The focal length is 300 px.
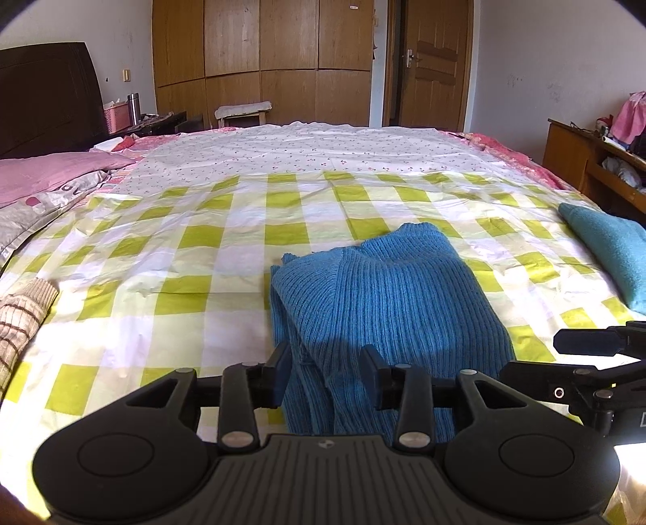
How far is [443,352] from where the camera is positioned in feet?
0.600

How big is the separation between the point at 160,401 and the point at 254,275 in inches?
9.42

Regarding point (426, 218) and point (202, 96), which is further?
point (202, 96)

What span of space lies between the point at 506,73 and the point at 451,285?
9.529ft

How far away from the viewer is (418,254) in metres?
0.280

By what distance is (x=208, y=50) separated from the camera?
62.26 inches

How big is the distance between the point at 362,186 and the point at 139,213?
397 millimetres

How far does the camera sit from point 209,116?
1888 mm

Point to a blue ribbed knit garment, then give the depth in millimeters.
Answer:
(396,290), 222 millimeters

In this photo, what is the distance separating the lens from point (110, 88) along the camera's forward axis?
1144mm

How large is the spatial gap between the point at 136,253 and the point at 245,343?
21.3 centimetres

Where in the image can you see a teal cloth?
[610, 250]

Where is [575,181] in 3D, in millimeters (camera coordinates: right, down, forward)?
(1275, -506, 1072)

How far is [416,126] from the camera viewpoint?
251.1 centimetres

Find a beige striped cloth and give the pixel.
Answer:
(20, 319)

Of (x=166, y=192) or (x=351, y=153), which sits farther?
(x=351, y=153)

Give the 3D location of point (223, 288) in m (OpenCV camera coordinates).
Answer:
(-0.103, 0.008, 0.291)

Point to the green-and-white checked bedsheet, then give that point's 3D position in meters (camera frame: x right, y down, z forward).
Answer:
(202, 282), at (-0.127, 0.003, 0.294)

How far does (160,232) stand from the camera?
1.232 feet

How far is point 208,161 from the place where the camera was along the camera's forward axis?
72.3 centimetres
